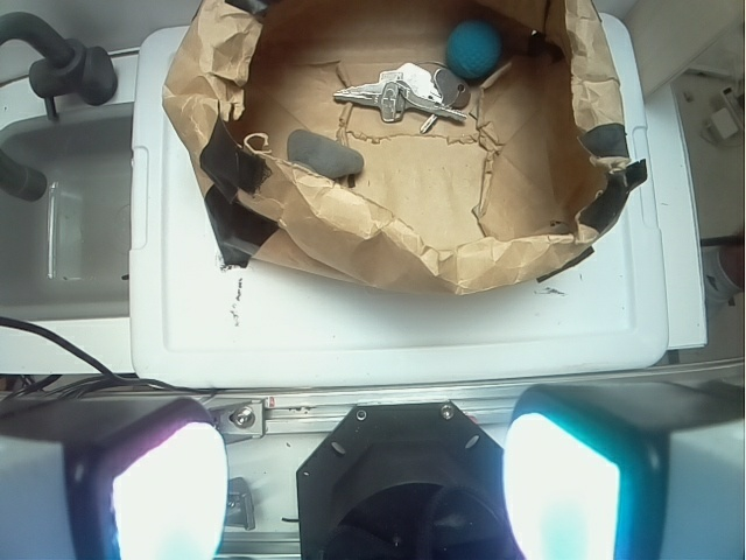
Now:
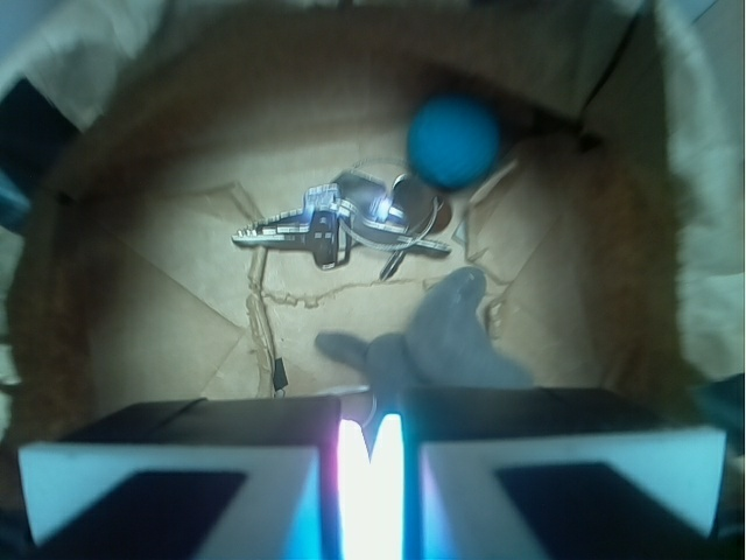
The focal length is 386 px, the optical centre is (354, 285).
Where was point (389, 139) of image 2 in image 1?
[435, 50]
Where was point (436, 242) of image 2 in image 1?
[458, 114]
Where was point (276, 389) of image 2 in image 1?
[349, 187]
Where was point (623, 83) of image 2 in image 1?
[556, 1]
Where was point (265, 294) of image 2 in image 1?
[348, 131]
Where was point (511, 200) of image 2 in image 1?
[508, 94]
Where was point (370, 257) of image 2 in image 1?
[415, 119]
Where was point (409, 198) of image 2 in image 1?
[444, 83]
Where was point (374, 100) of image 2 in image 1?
[428, 24]
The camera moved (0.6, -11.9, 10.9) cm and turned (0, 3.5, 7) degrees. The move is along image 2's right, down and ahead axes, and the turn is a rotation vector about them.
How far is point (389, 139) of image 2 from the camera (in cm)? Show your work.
Match in image 1: (435, 50)
Lens distortion: too large to triangulate
Depth ≈ 18.6 cm
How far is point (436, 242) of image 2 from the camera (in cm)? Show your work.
Match in image 1: (458, 114)
Lens distortion: small
Corrected for the turn = (458, 114) rotated by (0, -3.5, -7) degrees = (412, 106)
Parallax in y = 106 - 242 = -136 px
Pixels from centre = 106 - 285 = -179 px
Depth = (focal length · move down - pixels from centre · move ahead) / parallax = (386 · (-11.9) - (-179) · 10.9) / (-136) = (-4593.4 - (-1951.1)) / (-136) = -2642.3 / (-136) = 19.4 cm
